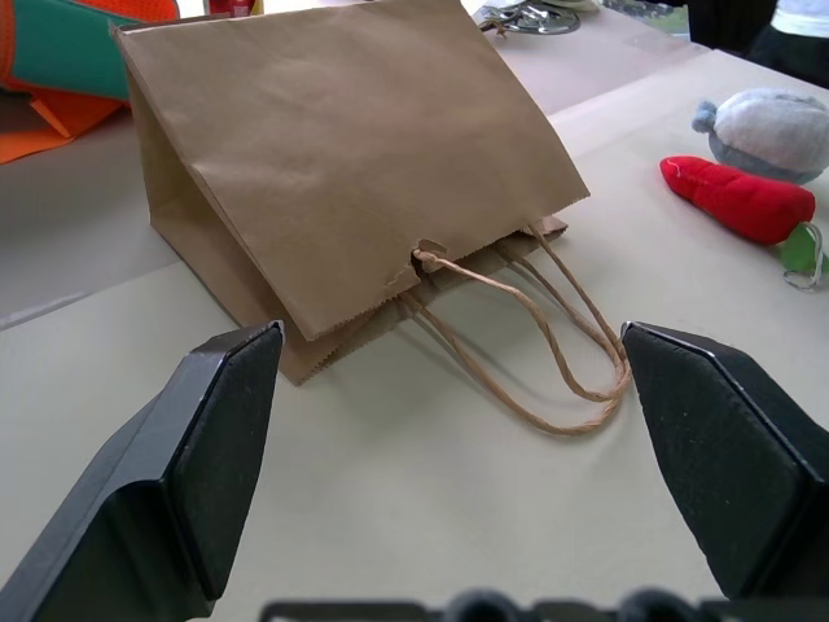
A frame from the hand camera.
**Question:** Would you mind estimating how wide the red toy at (x=760, y=207) is?
**Answer:** Around 3.6 centimeters

**Question:** which one is more distant the brown paper at (x=320, y=141) or the red toy at (x=760, y=207)
**Answer:** The red toy

**Question:** Now find how far the brown paper at (x=320, y=141) is from the red toy at (x=760, y=207).
**Answer:** Around 27.8 centimeters

